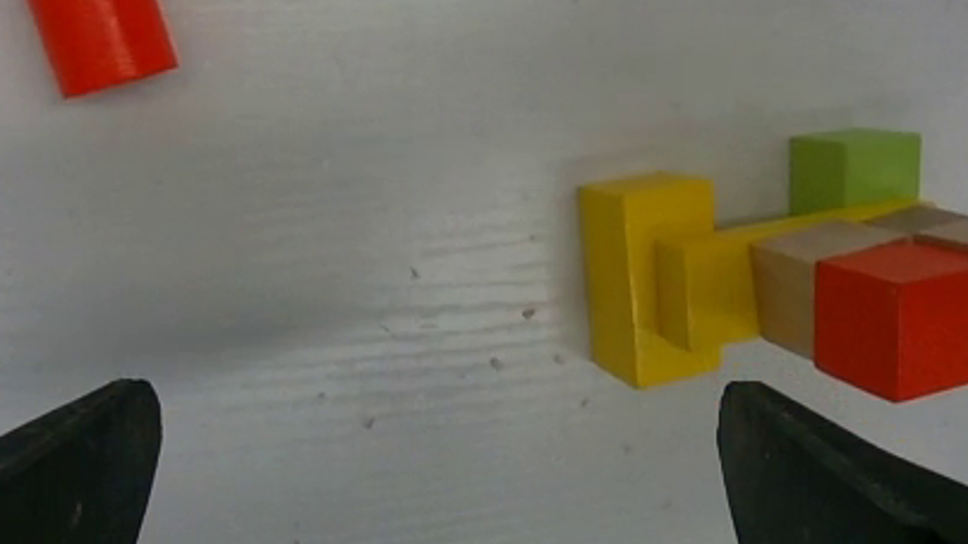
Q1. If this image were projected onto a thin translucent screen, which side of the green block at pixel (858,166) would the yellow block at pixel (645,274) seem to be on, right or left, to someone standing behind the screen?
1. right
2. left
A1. 1

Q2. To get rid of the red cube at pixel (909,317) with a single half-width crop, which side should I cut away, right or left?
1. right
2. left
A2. 1

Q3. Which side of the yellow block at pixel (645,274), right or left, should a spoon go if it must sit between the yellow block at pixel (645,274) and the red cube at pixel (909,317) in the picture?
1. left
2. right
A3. 2

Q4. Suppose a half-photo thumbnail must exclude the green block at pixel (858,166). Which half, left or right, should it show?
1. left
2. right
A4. 1

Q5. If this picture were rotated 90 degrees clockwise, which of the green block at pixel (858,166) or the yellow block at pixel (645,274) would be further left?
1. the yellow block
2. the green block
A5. 1

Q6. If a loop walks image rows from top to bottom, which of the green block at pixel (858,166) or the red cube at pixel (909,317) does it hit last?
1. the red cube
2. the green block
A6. 1

